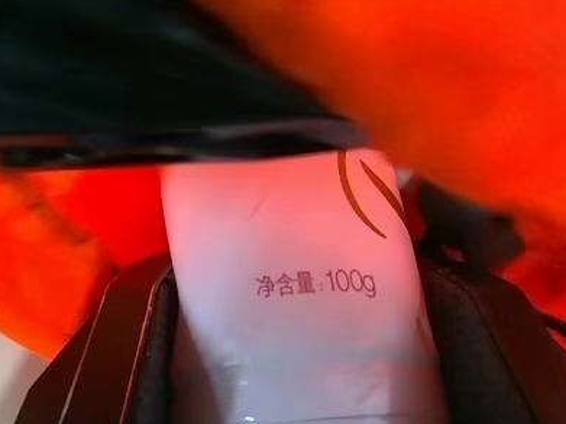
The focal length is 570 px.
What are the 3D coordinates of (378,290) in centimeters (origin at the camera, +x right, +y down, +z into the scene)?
(1.3, 1.1, 7.8)

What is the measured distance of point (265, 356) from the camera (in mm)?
72

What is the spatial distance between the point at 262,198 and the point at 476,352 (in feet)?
0.113

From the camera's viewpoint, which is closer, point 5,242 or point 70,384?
point 70,384

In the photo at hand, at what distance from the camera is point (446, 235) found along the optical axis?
0.307 ft

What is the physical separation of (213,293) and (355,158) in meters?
0.029

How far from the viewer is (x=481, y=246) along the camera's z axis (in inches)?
3.52

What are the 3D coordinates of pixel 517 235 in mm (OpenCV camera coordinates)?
(36, 4, 90)

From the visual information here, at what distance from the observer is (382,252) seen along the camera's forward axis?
3.17 inches

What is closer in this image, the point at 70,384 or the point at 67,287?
the point at 70,384

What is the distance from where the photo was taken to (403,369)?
2.92 inches

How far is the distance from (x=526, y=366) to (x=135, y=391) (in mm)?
44

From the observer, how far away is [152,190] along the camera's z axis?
0.311ft

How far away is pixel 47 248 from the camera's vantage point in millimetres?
93

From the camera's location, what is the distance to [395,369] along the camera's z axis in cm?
7.4

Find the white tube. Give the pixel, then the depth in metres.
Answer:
(291, 333), 0.073 metres
